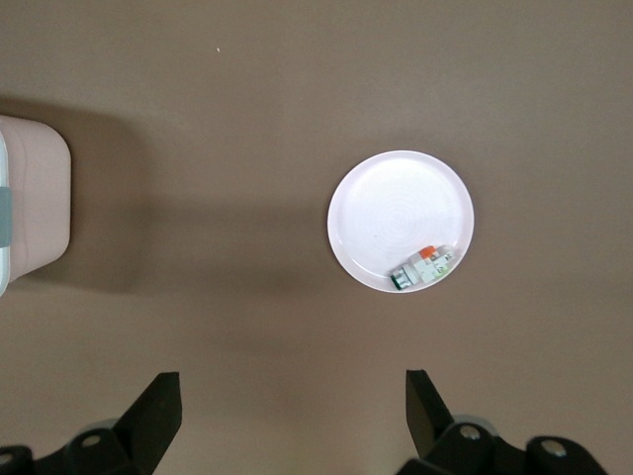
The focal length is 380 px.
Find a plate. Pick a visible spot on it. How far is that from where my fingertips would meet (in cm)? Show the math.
Where the fingertips would meet: pixel (293, 378), depth: about 16.4 cm
Plate: pixel (403, 202), depth: about 49.9 cm
Forward = object depth - fingertip depth = 49.9 - 16.4 = 33.5 cm
Right of the fingertips: about 12.0 cm
Down from the fingertips: about -10.8 cm
Straight-line distance = sqrt(forward^2 + right^2 + down^2) = sqrt(33.5^2 + 12.0^2 + (-10.8)^2) = 37.2 cm
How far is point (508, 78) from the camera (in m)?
0.46
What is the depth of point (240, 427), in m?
0.59
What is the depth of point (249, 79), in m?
0.49
